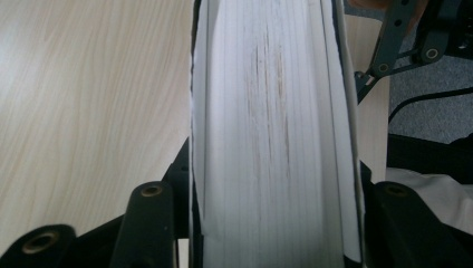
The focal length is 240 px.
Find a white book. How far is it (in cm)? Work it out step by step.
Position in the image: (274, 166)
Endpoints: (192, 137), (353, 130)
Apparent span = √((353 - 192)² + (137 - 130)²) = 161 px
True span ≈ 4.6 cm
Depth = focal length · true span / apparent span = 240 · 4.6 / 161 = 6.9 cm
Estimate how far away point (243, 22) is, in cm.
7.3
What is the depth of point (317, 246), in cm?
6.4
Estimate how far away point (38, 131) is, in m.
0.28
